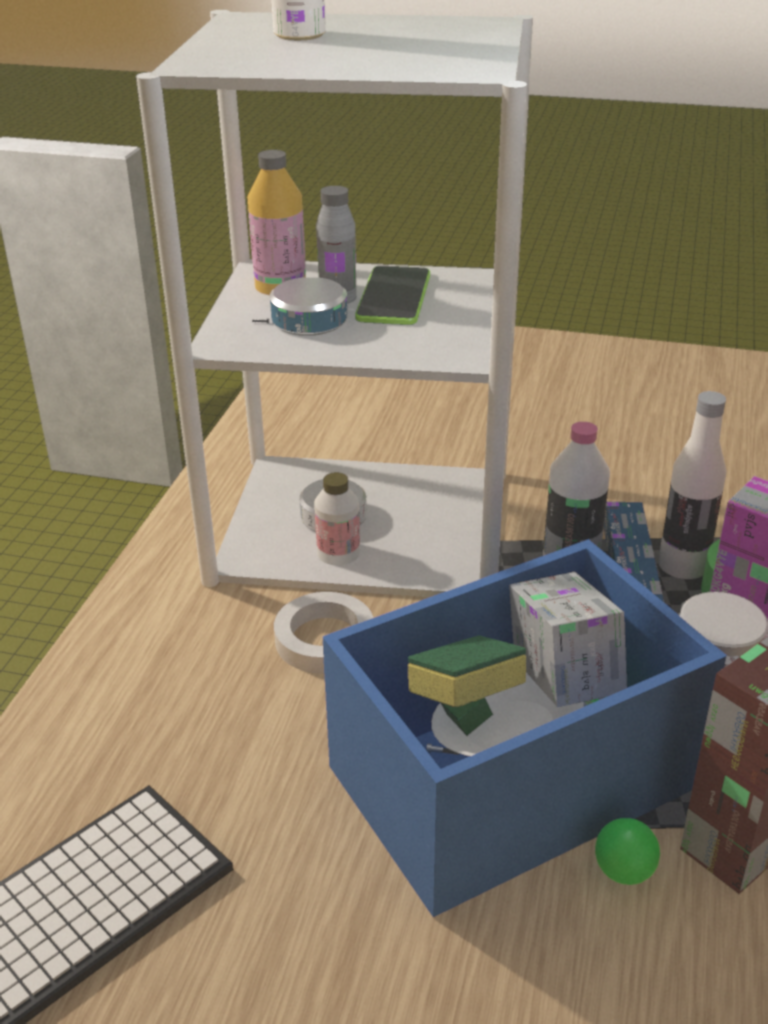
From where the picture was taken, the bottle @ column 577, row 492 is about 1.322 m away.
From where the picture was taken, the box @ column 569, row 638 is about 1.024 m away.
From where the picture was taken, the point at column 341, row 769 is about 1.112 m away.
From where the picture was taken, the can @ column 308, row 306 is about 1.241 m away.
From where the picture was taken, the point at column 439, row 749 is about 1.149 m away.
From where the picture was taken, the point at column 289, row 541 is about 1.437 m away.
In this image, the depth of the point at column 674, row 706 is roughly 1.021 m.
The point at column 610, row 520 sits 1.422 m from the camera.
